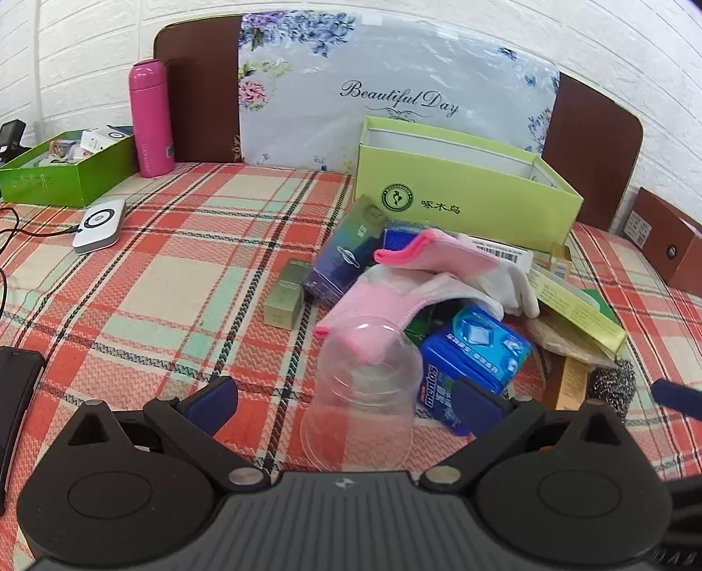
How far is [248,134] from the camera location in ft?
1.574

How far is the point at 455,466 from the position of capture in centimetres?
6.2

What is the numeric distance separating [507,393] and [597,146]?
490mm

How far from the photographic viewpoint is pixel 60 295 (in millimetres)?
232

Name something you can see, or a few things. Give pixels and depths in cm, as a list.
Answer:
- blue box [474, 353]: 17.9 cm
- open lime box [465, 191]: 34.7 cm
- small gold box [288, 294]: 25.0 cm
- dark blue carton [344, 258]: 27.4 cm
- plaid cloth [168, 281]: 27.0 cm
- yellow-green carton [578, 308]: 22.5 cm

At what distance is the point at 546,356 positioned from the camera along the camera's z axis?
0.843 feet

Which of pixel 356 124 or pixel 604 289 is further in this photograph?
pixel 356 124

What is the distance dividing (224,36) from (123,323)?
1.446 ft

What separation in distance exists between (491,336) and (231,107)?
0.494 m

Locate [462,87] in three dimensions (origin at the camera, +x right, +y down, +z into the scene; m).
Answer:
(0.165, -0.291, 0.409)

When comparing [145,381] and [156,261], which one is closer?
[145,381]

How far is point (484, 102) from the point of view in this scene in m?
0.419

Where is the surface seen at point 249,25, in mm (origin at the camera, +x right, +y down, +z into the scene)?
(-147, -389, 369)

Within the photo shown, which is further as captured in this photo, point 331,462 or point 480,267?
point 480,267

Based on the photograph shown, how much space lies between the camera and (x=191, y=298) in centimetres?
26.0

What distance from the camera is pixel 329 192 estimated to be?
431 millimetres

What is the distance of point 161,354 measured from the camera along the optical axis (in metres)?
0.212

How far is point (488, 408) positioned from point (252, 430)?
0.142 metres
